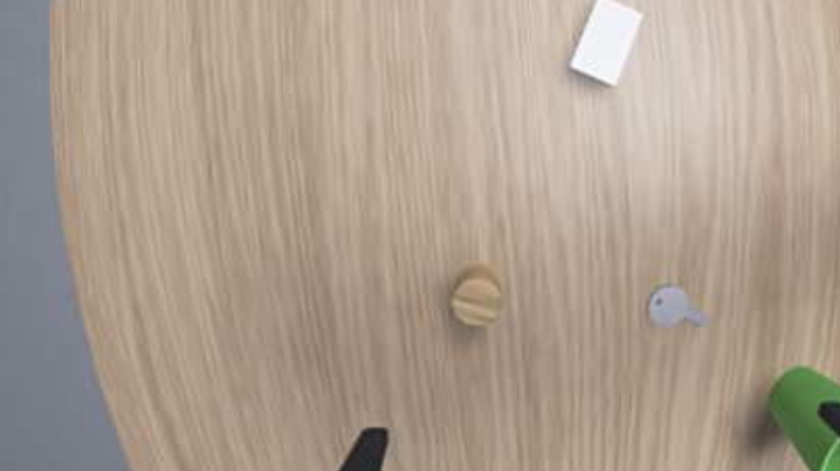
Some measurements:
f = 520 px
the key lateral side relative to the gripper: right
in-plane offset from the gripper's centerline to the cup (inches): 6.7 right; 4.5 down
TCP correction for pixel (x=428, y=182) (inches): 2.5 left; 1.3 up
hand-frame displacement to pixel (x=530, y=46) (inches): 0.1 left; 4.5 up; 8.3 forward
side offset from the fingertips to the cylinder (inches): 1.4 left
